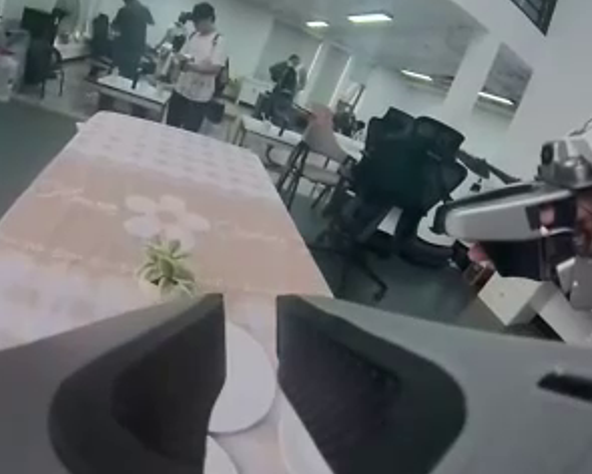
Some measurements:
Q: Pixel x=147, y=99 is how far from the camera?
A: I'd estimate 2.12 meters.
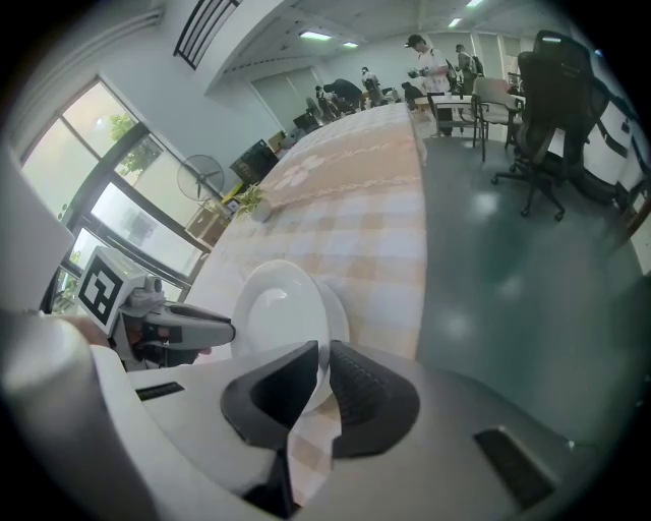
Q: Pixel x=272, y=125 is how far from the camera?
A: I'd estimate 2.75 meters.
